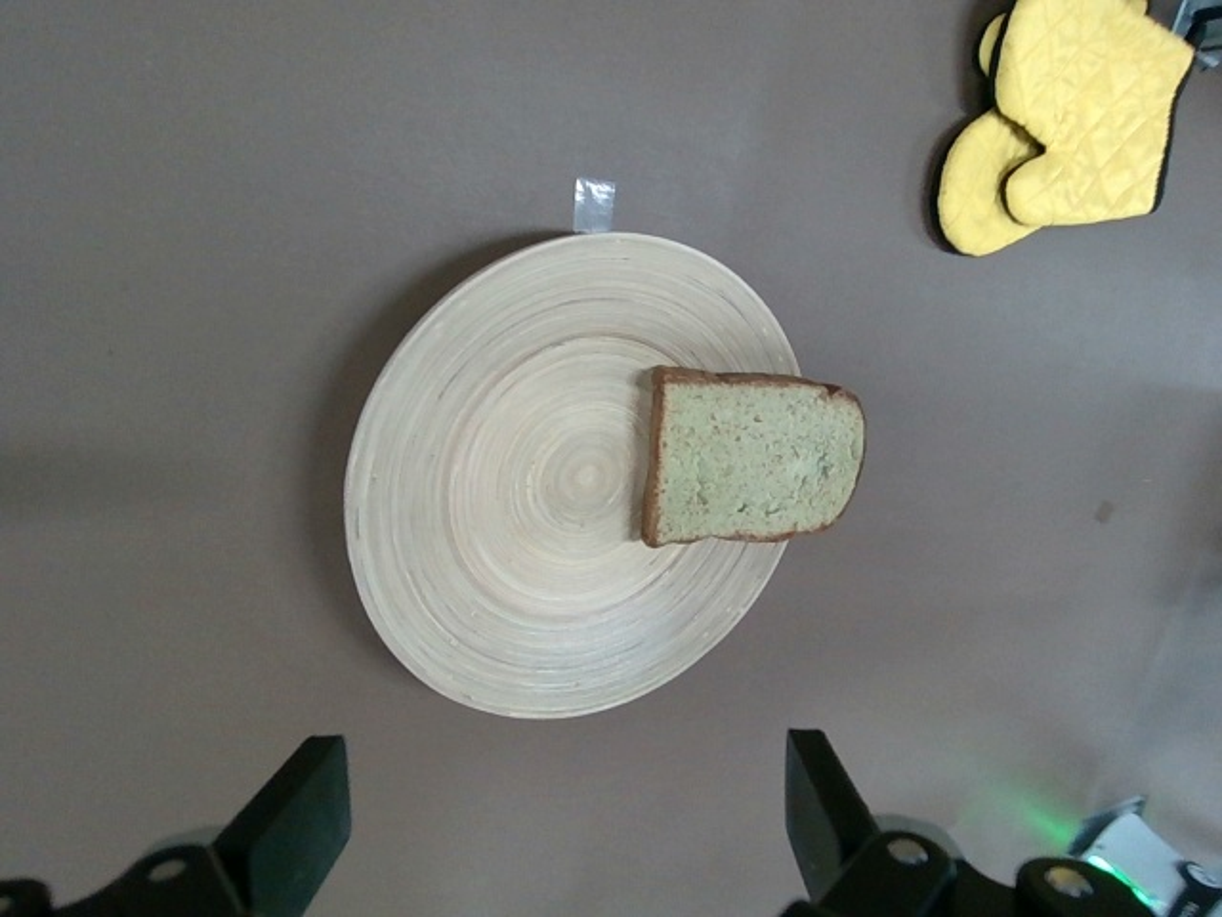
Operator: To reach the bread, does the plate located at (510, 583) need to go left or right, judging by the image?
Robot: Right
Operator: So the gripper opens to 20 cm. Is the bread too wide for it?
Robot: Nope
